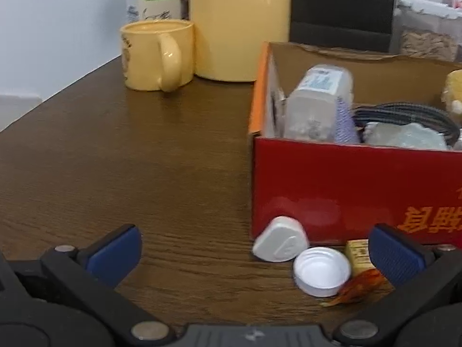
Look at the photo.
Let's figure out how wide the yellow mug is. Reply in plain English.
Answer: A gripper closing on the yellow mug needs an opening of about 0.091 m.
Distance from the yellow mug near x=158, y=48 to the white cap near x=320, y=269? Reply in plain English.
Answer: Going straight from the white cap near x=320, y=269 to the yellow mug near x=158, y=48 covers 0.316 m.
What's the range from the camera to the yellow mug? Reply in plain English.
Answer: Along the camera's viewing axis, the yellow mug is 0.395 m out.
